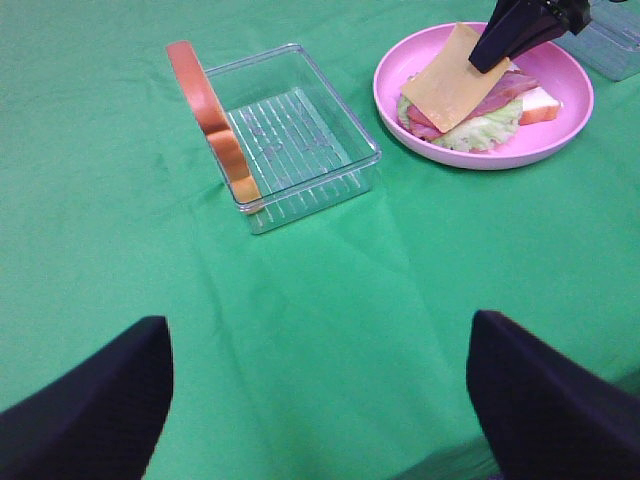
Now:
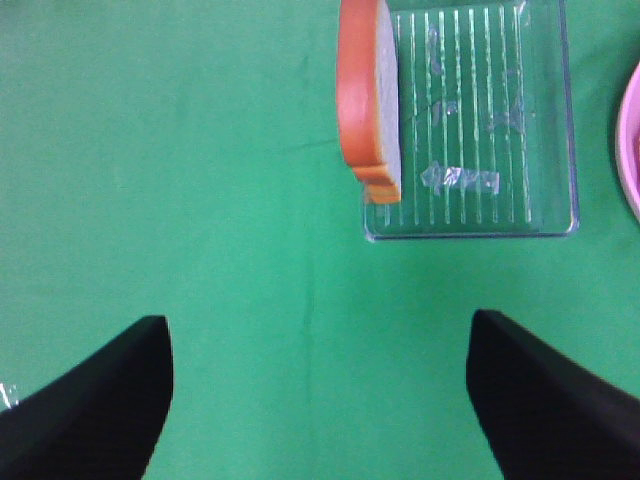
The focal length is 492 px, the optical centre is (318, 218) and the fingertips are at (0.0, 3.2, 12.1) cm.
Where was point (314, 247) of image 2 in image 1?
[207, 264]
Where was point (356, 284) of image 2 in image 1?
[253, 275]
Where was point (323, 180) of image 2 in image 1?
[199, 217]
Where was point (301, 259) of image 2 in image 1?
[198, 277]
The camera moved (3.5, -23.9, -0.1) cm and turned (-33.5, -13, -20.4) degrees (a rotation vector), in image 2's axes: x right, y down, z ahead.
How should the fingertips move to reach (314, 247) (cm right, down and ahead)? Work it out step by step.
Same point in image 1: (207, 264)
Lens distortion: small
Corrected for the turn = (207, 264) rotated by (33.5, 13, 20.4) degrees = (360, -65)
Parallax in y = -65 - 247 = -312 px
Pixels from centre = -65 - 218 = -283 px
Depth = (focal length * move down - pixels from centre * move ahead) / parallax = (492 * (-23.9) - (-283) * (-0.1)) / (-312) = (-11758.8 - 28.3) / (-312) = -11787.1 / (-312) = 37.8 cm
Right of the camera = (x - centre x) * depth / focal length = (314 - 318) * 37.8 / 492 = -0.3 cm
Down from the camera = (y - centre y) * depth / focal length = (247 - 218) * 37.8 / 492 = 2.2 cm
Offset = (right, down, depth) - fingertips = (-0.3, 2.2, 37.8) - (0.0, 3.2, 12.1) = (-0.3, -1.0, 25.7) cm
Would closing now pinch that exact spot? no
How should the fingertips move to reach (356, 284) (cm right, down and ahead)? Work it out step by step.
Same point in image 1: (253, 275)
Lens distortion: small
Corrected for the turn = (253, 275) rotated by (33.5, 13, 20.4) degrees = (404, -35)
Parallax in y = -35 - 284 = -319 px
Pixels from centre = -35 - 218 = -253 px
Depth = (focal length * move down - pixels from centre * move ahead) / parallax = (492 * (-23.9) - (-253) * (-0.1)) / (-319) = (-11758.8 - 25.3) / (-319) = -11784.1 / (-319) = 36.9 cm
Right of the camera = (x - centre x) * depth / focal length = (356 - 318) * 36.9 / 492 = 2.9 cm
Down from the camera = (y - centre y) * depth / focal length = (284 - 218) * 36.9 / 492 = 5.0 cm
Offset = (right, down, depth) - fingertips = (2.9, 5.0, 36.9) - (0.0, 3.2, 12.1) = (2.9, 1.8, 24.8) cm
Would closing now pinch that exact spot? no
